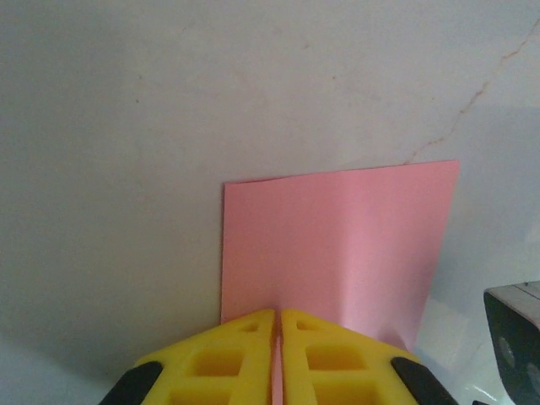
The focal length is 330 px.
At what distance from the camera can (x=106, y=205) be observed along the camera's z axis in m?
0.060

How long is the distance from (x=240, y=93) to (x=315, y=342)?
0.179 feet

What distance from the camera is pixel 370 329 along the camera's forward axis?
126 mm

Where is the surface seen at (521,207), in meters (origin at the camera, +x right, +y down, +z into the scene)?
(0.134, 0.003, 0.176)

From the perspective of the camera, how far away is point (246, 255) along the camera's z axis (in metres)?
0.081

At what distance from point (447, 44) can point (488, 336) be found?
0.197 metres

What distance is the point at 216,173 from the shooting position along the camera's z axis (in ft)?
0.231

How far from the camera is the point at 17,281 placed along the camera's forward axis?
0.056 metres

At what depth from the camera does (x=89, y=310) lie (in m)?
0.064

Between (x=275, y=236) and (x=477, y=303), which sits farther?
(x=477, y=303)

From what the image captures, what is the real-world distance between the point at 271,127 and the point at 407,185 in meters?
0.059

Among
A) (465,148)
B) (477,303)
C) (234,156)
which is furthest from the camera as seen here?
(477,303)

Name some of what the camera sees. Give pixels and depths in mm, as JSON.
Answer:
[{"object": "sheet", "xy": [337, 245], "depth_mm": 100}]

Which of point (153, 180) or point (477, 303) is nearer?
point (153, 180)

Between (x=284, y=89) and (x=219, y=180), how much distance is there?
2.5cm

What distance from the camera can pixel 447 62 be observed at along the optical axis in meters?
0.103

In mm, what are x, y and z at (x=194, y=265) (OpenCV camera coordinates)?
(-17, 14, 74)

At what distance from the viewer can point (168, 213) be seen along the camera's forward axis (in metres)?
0.067
